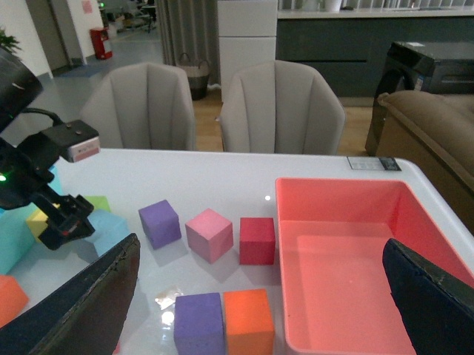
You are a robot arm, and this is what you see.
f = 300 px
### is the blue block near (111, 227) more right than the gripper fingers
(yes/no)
no

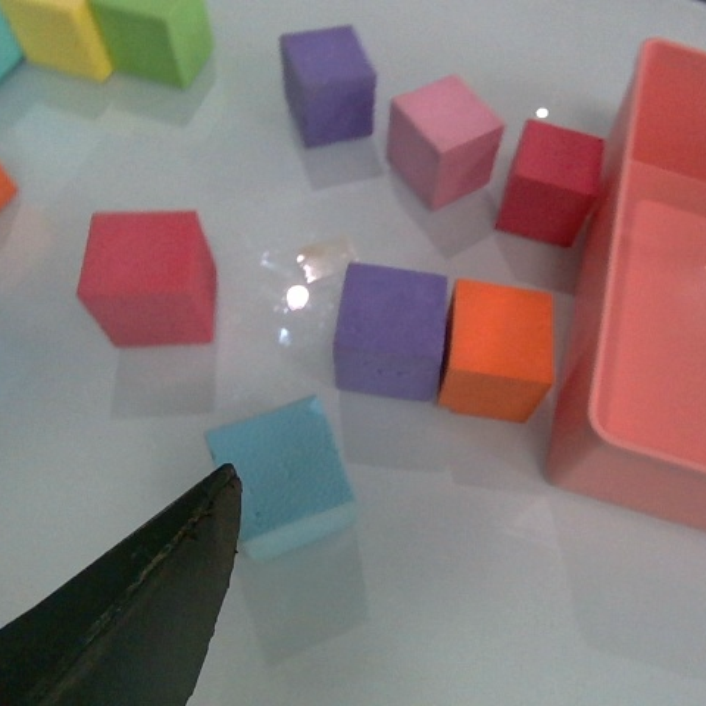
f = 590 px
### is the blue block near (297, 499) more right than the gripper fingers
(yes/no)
no

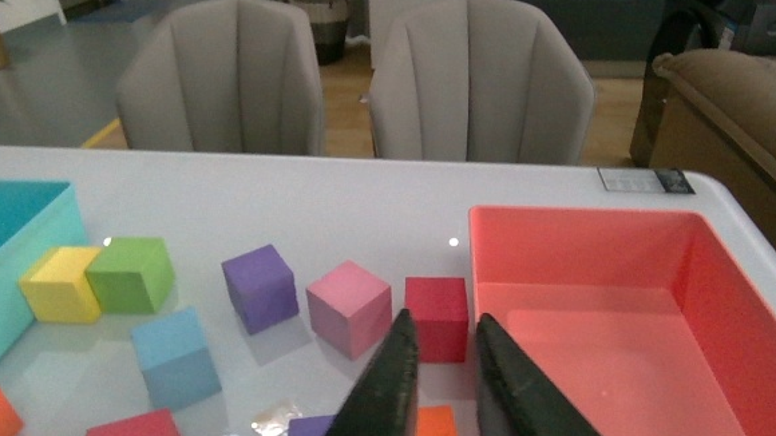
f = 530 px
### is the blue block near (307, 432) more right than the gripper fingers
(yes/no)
no

